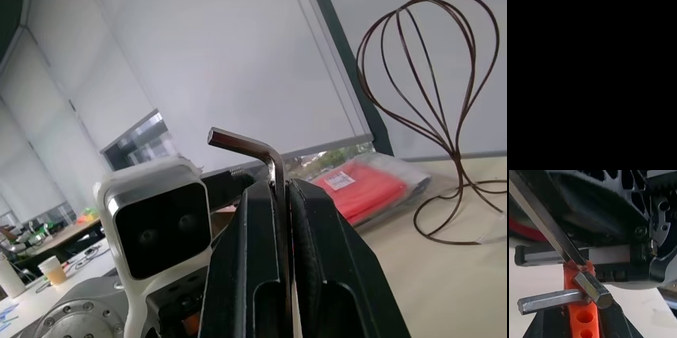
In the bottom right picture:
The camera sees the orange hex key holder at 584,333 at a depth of 6.8 centimetres.
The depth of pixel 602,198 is 7.0 centimetres.
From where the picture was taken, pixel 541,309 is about 6.6 centimetres away.
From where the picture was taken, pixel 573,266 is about 7.6 centimetres away.
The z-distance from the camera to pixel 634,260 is 10.0 centimetres.
